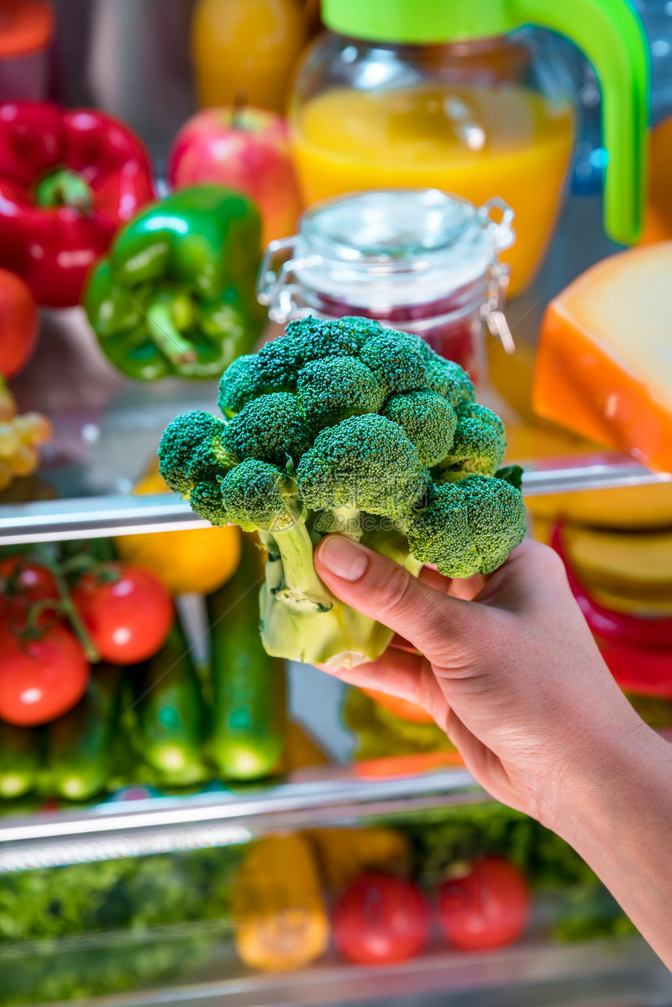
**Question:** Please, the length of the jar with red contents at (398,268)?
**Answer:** Estimated 11.0 cm.

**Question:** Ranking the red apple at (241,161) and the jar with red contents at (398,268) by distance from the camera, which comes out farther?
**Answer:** The red apple is further away.

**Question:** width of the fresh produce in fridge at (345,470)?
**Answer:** Close to 13.5 cm.

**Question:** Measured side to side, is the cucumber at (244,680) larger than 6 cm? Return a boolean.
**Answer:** False

